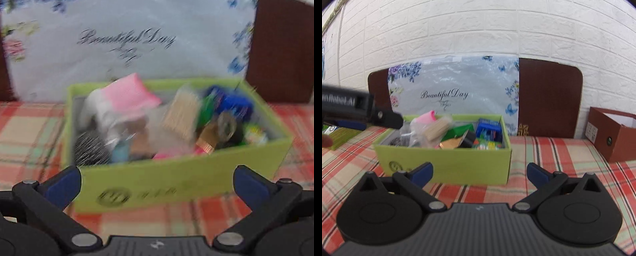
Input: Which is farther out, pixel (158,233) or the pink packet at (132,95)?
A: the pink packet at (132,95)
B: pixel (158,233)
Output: A: the pink packet at (132,95)
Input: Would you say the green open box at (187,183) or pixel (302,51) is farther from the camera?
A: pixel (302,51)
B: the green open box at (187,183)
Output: A: pixel (302,51)
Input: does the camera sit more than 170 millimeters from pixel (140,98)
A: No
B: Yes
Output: B: Yes
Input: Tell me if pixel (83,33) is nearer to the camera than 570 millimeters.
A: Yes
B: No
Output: A: Yes
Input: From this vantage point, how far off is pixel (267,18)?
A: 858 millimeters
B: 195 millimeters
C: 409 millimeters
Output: C: 409 millimeters
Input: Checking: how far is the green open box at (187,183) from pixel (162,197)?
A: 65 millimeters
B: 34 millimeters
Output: B: 34 millimeters
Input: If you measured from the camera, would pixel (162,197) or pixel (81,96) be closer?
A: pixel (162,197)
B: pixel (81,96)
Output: A: pixel (162,197)
